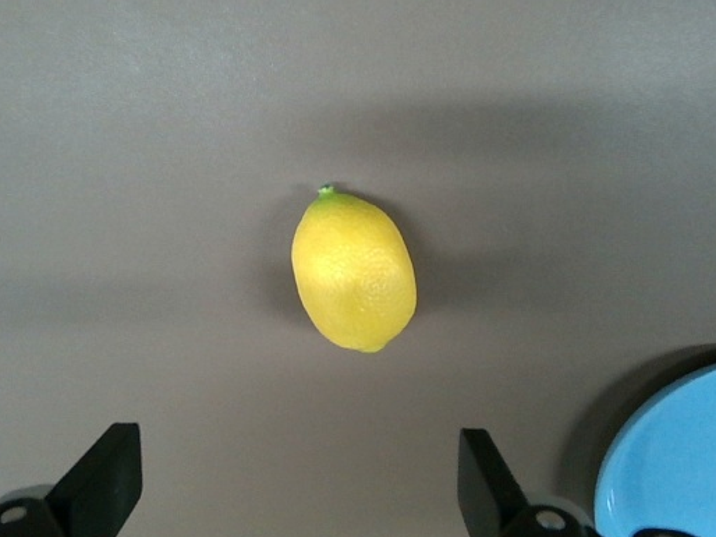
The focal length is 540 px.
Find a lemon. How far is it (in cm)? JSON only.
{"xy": [353, 271], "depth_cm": 27.2}
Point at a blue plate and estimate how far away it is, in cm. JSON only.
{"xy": [690, 463], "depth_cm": 36.1}
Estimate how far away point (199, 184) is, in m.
0.317
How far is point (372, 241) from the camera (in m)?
0.274
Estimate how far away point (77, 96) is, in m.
0.304
